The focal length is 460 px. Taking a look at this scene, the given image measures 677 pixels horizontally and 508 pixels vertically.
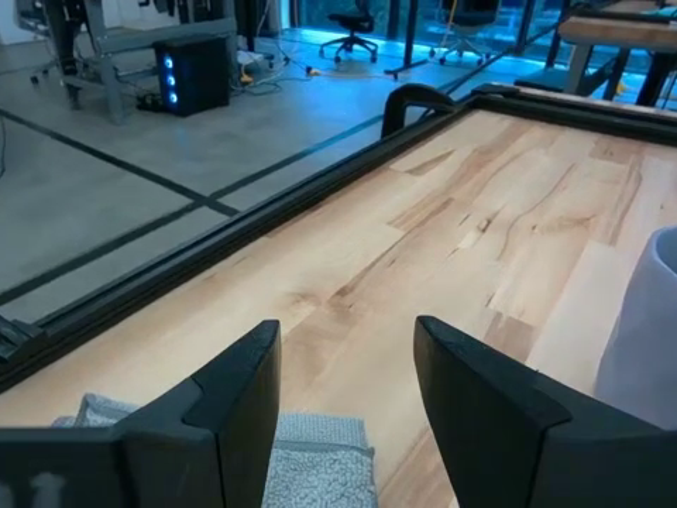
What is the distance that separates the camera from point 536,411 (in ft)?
0.207

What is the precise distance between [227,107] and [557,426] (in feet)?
12.154

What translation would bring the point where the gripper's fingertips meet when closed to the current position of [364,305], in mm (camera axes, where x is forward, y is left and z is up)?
(219, -16, -17)

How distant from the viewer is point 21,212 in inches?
80.76

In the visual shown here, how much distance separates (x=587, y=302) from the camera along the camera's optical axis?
1.133 feet

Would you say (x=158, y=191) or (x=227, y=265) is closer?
(x=227, y=265)

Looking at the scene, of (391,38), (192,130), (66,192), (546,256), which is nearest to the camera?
(546,256)

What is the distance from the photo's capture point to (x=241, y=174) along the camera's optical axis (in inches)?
97.77

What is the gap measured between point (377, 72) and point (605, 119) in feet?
13.653

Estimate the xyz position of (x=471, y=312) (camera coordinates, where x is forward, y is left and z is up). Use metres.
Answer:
(0.328, -0.093, -0.041)

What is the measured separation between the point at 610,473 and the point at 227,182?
245.5 centimetres

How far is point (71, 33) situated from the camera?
3.130m

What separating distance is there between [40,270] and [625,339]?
1.947 meters

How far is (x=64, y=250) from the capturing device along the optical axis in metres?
1.797

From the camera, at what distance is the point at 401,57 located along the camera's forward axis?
4.958 m

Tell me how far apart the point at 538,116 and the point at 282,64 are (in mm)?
4288

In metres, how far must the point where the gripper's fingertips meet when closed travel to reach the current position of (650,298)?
0.170

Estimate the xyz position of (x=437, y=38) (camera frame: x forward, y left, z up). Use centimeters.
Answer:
(487.5, -103.1, 225.4)

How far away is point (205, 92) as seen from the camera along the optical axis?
10.679ft

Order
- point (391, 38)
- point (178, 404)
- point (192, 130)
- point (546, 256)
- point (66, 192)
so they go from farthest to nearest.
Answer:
1. point (391, 38)
2. point (192, 130)
3. point (66, 192)
4. point (546, 256)
5. point (178, 404)

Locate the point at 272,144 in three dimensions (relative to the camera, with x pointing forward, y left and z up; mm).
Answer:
(2867, 419, 690)

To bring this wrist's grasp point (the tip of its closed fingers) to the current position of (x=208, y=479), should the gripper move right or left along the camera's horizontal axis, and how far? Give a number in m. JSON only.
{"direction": "left", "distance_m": 0.017}

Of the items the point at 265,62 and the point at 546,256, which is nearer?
the point at 546,256

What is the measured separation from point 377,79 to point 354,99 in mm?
698

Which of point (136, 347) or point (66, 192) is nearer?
point (136, 347)

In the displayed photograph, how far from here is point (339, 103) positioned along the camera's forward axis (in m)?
3.637

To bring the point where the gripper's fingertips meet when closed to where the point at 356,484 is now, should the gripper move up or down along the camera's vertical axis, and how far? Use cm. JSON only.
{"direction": "down", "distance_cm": 8.1}
